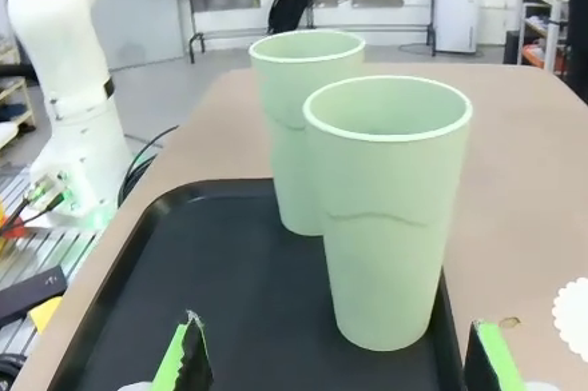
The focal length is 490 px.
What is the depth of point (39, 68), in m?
0.59
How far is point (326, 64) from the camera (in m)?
0.32
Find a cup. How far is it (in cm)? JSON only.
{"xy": [396, 195], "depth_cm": 22.8}
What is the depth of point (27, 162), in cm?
248.8
